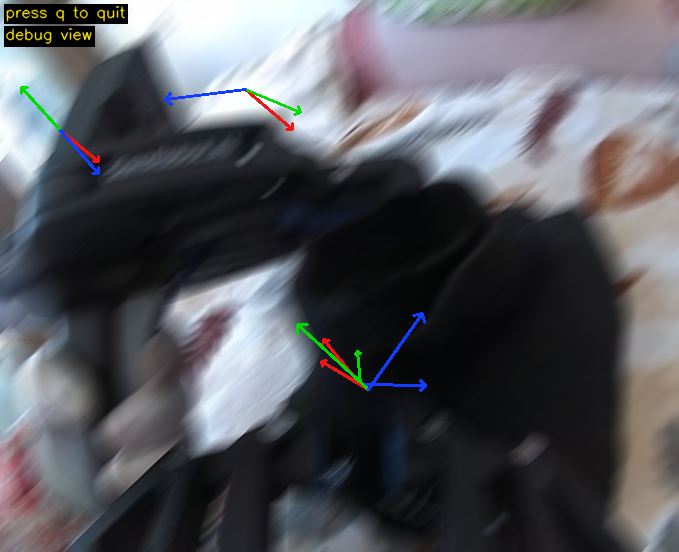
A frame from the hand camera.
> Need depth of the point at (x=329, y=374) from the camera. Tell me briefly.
8.6 centimeters from the camera.
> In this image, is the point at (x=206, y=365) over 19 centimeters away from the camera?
yes
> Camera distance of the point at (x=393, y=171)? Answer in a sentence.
The depth is 11.0 centimeters.
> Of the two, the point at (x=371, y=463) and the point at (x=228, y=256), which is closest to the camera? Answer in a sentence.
The point at (x=371, y=463) is nearer the lens.
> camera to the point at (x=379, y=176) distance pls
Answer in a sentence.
That's 10.7 centimeters.
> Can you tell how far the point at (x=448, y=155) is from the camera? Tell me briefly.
31.2 centimeters, roughly.
